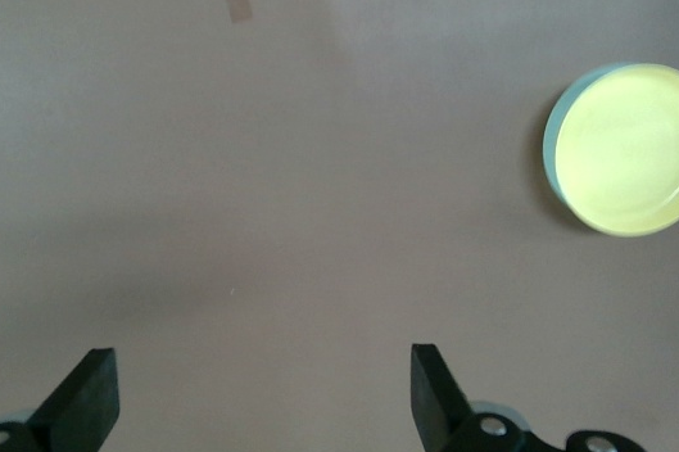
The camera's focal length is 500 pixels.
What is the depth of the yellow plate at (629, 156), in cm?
56.8
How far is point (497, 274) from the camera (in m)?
0.584
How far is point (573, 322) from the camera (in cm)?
59.6
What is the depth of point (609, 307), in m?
0.596
